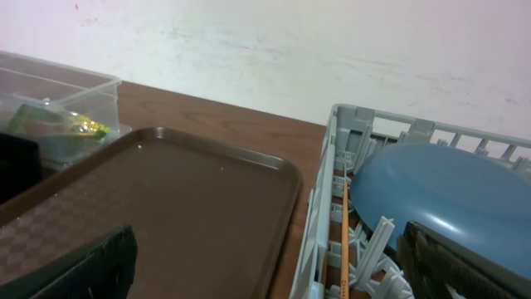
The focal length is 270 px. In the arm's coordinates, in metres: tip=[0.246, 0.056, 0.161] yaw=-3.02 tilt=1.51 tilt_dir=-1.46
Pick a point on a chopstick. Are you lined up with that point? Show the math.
Chopstick: at (345, 202)
Spot straight below the gripper: below the image
Gap right in the image: about 0.115 m
Gap up in the image: about 0.198 m
Image right, in the arm's axes = (cos(yaw), sin(yaw)) = (cos(-3.02), sin(-3.02)) = (-0.993, -0.121)
Image up, in the arm's axes = (-sin(yaw), cos(yaw)) = (0.121, -0.993)
Move = gap right * image right + gap up * image up = 0.115 * (-0.993, -0.121) + 0.198 * (0.121, -0.993) = (-0.090, -0.211) m
New position = tip + move = (0.246, 0.056) + (-0.090, -0.211) = (0.156, -0.155) m
Length of the move = sqrt((-0.090)^2 + (-0.211)^2) = 0.229 m
Lined up (within 0.02 m)? 0.229 >= 0.02, so no
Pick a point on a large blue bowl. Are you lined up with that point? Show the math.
Large blue bowl: at (434, 185)
Spot straight below the gripper: below the image
Gap right in the image: about 0.173 m
Gap up in the image: about 0.146 m
Image right, in the arm's axes = (cos(yaw), sin(yaw)) = (cos(-3.02), sin(-3.02)) = (-0.993, -0.121)
Image up, in the arm's axes = (-sin(yaw), cos(yaw)) = (0.121, -0.993)
Move = gap right * image right + gap up * image up = 0.173 * (-0.993, -0.121) + 0.146 * (0.121, -0.993) = (-0.154, -0.166) m
New position = tip + move = (0.246, 0.056) + (-0.154, -0.166) = (0.092, -0.110) m
Length of the move = sqrt((-0.154)^2 + (-0.166)^2) = 0.226 m
Lined up (within 0.02 m)? 0.226 >= 0.02, so no
